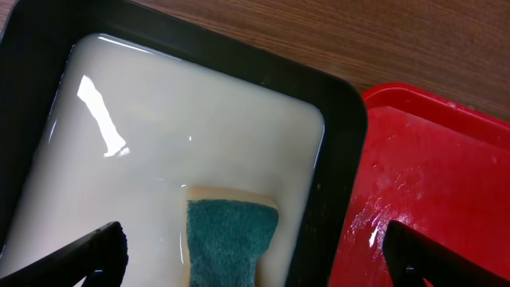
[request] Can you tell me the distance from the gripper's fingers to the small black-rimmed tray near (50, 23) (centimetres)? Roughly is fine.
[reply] 15
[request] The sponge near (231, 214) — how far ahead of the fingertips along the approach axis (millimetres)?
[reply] 41
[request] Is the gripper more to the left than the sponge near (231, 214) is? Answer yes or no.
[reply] no
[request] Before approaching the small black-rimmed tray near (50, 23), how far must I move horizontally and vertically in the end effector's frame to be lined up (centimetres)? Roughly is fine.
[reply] left by 11 and up by 7
